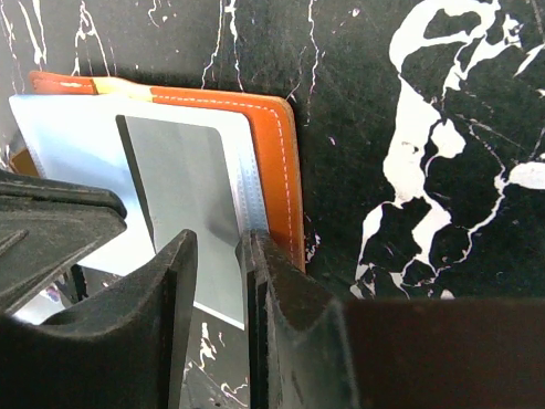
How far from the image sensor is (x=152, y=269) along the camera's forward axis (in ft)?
0.34

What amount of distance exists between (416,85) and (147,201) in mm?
118

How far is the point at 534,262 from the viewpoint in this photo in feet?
0.32

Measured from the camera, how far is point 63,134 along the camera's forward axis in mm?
187

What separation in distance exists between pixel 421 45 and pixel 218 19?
0.06 meters

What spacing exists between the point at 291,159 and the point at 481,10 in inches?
2.37

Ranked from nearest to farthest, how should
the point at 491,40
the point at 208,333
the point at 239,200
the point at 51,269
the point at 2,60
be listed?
the point at 491,40, the point at 239,200, the point at 51,269, the point at 208,333, the point at 2,60

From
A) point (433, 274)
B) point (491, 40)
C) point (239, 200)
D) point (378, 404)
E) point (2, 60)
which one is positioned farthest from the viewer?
point (2, 60)

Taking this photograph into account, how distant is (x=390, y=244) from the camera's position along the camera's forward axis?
0.12 m

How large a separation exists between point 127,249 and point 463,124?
166mm

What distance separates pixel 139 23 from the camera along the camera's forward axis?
0.15 meters

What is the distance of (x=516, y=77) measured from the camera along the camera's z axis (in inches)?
3.36

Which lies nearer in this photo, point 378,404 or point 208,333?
point 378,404

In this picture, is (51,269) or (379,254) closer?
(379,254)

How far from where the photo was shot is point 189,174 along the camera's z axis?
15.3 cm

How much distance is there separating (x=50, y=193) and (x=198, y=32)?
0.277 ft

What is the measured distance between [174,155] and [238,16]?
54mm

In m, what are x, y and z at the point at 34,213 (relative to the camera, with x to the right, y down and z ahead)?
(-0.084, 0.003, 0.147)

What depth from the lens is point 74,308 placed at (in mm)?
78

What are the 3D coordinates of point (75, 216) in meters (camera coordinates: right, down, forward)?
(-0.072, 0.004, 0.155)

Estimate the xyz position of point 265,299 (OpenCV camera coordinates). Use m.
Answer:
(-0.002, 0.020, 0.092)

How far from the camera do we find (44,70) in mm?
224

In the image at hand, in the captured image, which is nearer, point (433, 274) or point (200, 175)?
point (433, 274)
